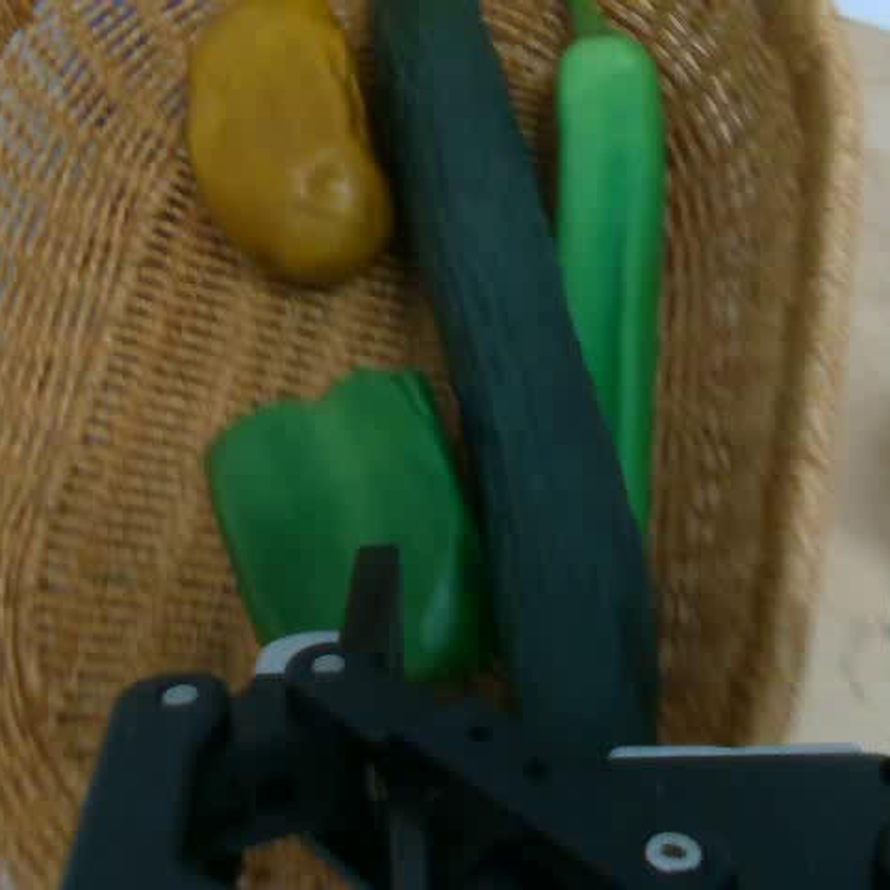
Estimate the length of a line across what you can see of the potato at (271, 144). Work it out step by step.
True size ≈ 5.3 cm
Edge pixels: (192, 165), (367, 121)
Size in pixels = √((367 - 192)² + (165 - 121)²) = 180 px
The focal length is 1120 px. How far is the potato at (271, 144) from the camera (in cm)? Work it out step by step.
Depth = focal length · true size / size in pixels = 1120 · 5.3 / 180 = 33.0 cm
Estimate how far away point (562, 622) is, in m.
0.248
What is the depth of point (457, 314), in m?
0.282
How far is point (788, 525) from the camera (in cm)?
25.9
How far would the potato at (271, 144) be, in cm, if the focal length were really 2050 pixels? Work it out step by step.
Depth = focal length · true size / size in pixels = 2050 · 5.3 / 180 = 60.4 cm
